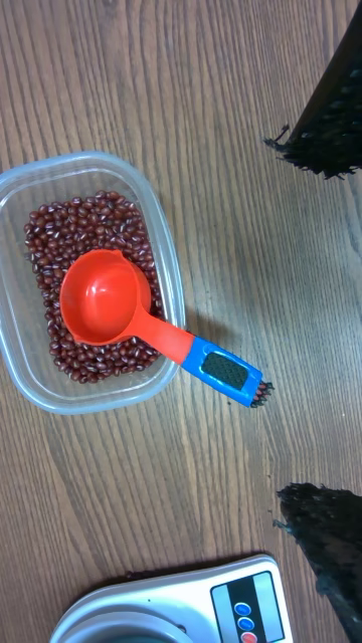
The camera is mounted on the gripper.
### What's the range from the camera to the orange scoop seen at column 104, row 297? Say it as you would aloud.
Two hundred forty-four millimetres.

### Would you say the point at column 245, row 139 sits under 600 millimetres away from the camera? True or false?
True.

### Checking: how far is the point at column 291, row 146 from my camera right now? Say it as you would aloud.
Eighty-seven millimetres.

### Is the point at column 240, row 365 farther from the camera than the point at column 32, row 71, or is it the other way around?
The point at column 32, row 71.

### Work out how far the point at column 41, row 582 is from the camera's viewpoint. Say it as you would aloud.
Three hundred five millimetres.

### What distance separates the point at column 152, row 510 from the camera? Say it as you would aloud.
Two hundred ninety-five millimetres.

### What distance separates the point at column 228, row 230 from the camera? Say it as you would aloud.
Two hundred sixty-nine millimetres.

